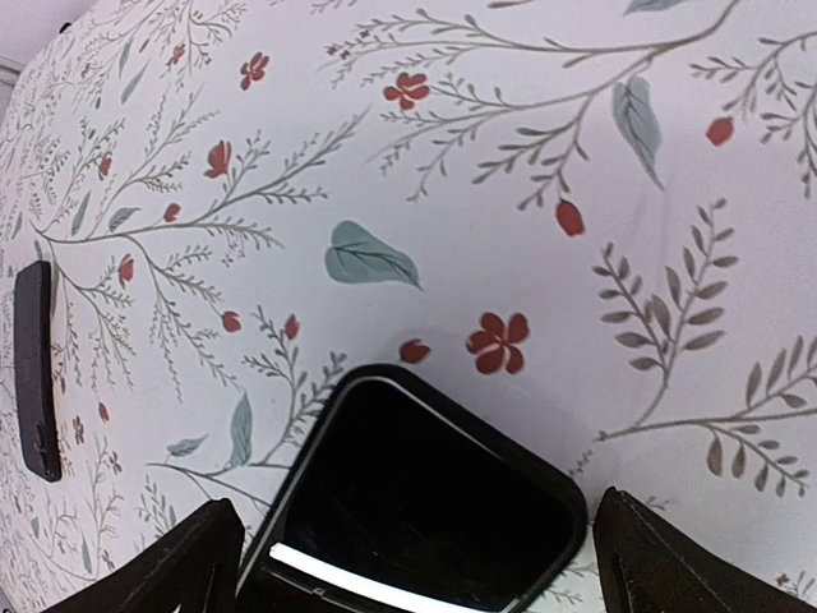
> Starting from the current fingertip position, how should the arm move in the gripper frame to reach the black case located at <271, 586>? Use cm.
left by 4.9 centimeters; down by 5.2 centimeters; forward by 0.8 centimeters
